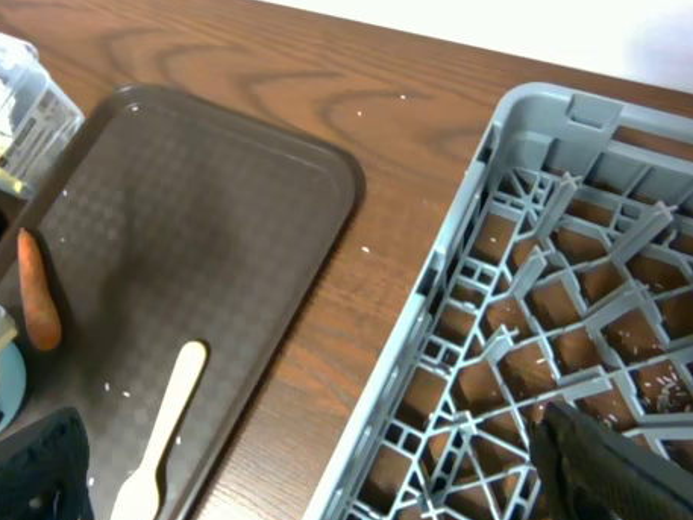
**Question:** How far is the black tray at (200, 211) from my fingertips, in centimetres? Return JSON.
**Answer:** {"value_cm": 38.3}

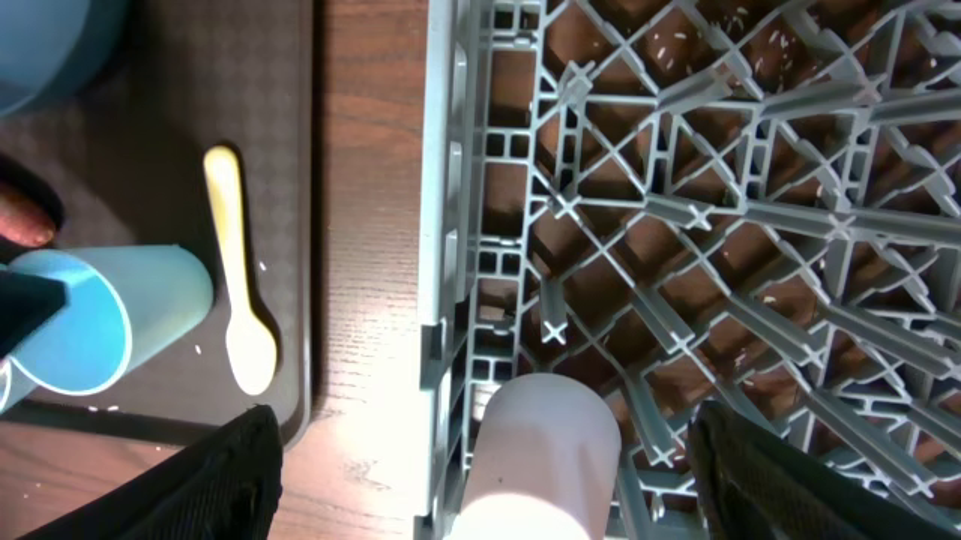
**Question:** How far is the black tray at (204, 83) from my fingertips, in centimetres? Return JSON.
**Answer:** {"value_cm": 30.1}

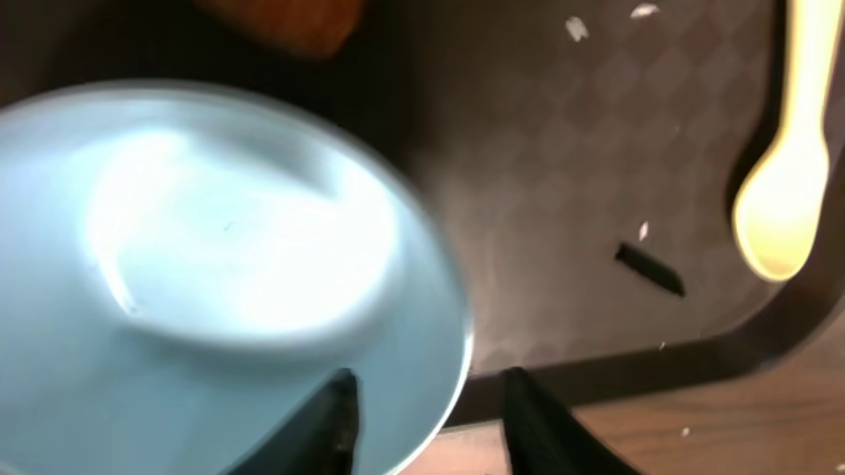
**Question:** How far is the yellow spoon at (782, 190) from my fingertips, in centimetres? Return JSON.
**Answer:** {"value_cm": 14.3}

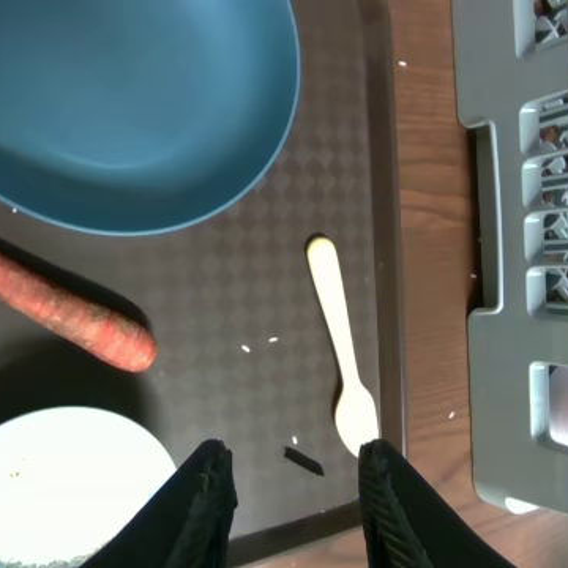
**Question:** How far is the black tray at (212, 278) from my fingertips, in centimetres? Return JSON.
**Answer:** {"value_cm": 23.7}

